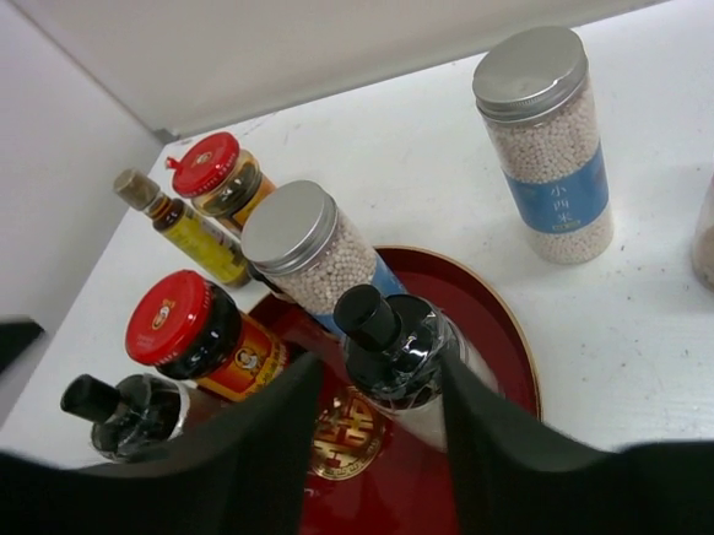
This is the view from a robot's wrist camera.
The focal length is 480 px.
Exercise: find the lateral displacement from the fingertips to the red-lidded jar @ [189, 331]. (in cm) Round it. Left 12 cm.
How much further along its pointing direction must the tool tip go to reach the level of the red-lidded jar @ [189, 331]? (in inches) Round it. 4 in.
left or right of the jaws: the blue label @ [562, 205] Right.
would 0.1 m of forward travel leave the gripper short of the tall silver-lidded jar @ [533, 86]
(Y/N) Y.
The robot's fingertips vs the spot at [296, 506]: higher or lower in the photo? Higher.
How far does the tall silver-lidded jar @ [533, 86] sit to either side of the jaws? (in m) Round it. Right 0.07 m.
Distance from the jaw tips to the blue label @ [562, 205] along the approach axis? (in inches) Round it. 6 in.
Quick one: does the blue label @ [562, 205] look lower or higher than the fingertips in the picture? Higher.
